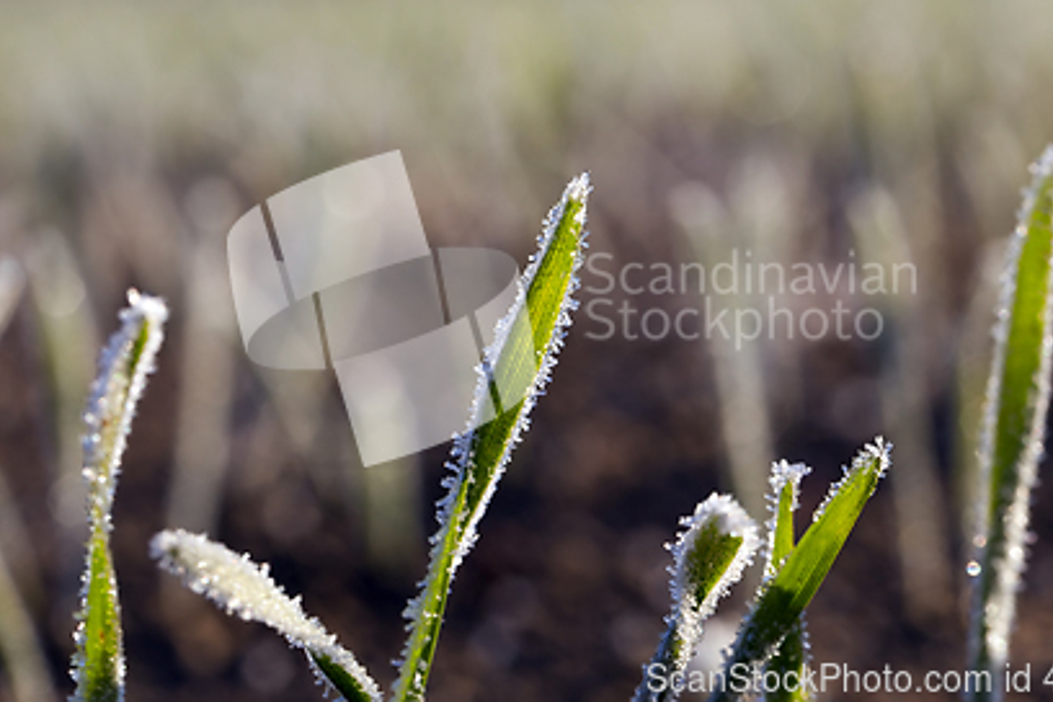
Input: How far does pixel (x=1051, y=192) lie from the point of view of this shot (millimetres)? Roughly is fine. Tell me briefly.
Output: The camera is 148 millimetres from pixel (x=1051, y=192).
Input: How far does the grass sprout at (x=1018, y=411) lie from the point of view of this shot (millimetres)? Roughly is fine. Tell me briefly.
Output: The camera is 151 millimetres from the grass sprout at (x=1018, y=411).
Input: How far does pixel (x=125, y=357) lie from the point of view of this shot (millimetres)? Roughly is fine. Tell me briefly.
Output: The camera is 146 millimetres from pixel (x=125, y=357).
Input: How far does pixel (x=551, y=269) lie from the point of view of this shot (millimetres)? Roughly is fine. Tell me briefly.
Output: The camera is 150 millimetres from pixel (x=551, y=269).
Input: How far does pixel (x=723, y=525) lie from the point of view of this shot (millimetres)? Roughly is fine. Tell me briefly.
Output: The camera is 146 millimetres from pixel (x=723, y=525).
